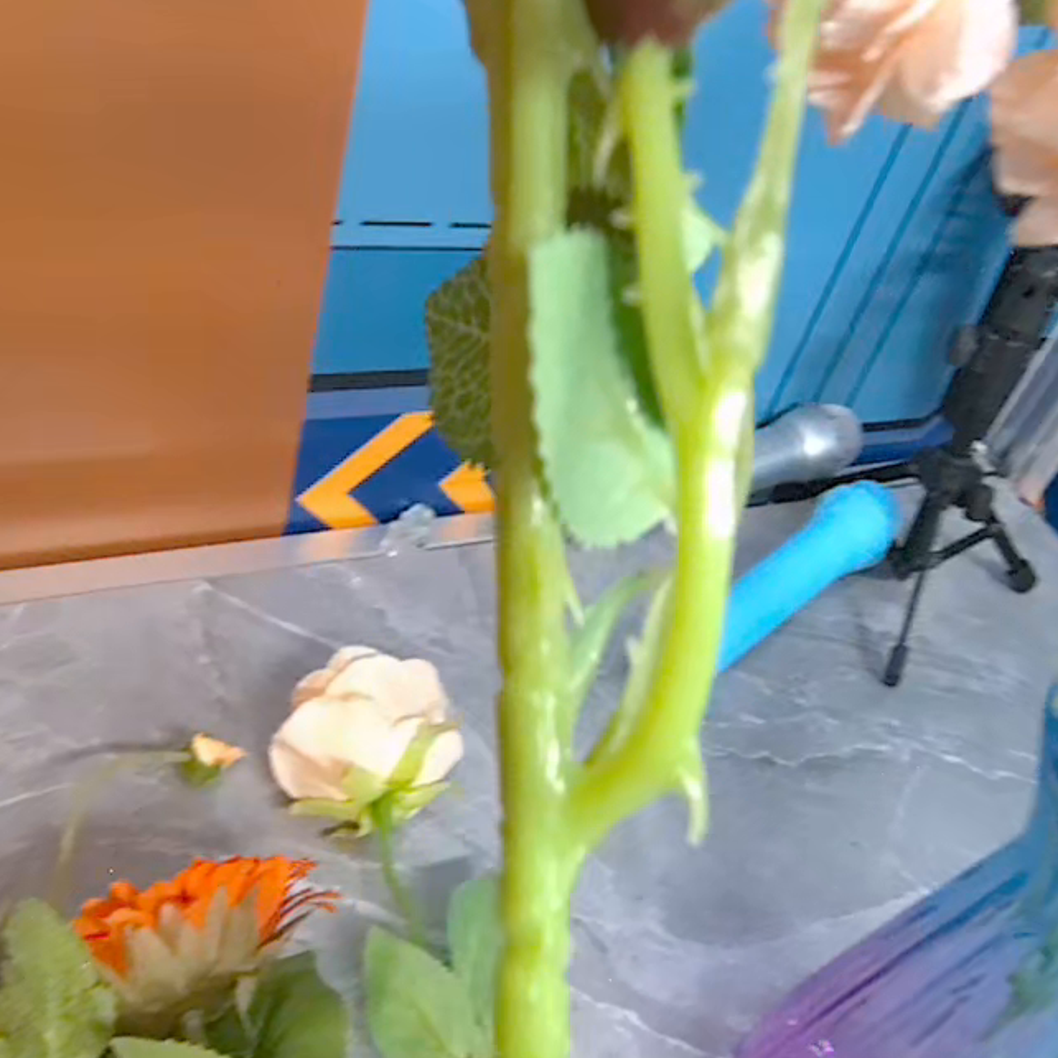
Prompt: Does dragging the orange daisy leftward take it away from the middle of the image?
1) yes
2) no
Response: 1)

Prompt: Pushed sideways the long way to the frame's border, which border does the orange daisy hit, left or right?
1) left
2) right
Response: 2)

